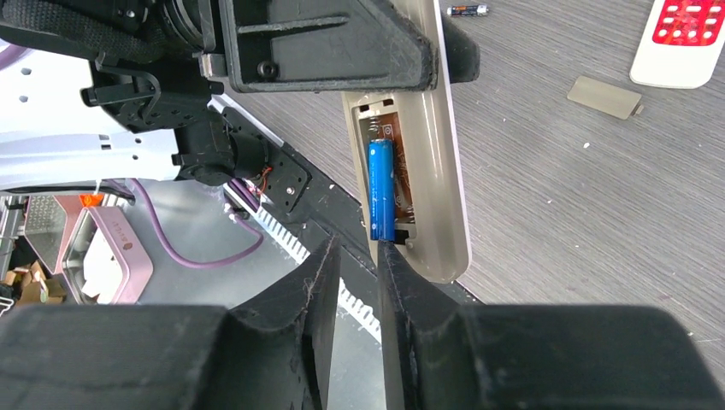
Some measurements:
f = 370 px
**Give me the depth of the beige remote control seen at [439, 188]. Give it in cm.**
Around 14.0cm.

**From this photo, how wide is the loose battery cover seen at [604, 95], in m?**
Just about 0.025m.

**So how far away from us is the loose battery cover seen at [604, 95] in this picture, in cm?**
The loose battery cover seen at [604, 95] sits about 33.8cm away.

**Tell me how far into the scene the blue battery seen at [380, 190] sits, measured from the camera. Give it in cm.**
Looks like 15.2cm.

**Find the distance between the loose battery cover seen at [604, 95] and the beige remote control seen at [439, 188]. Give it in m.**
Close to 0.293m.

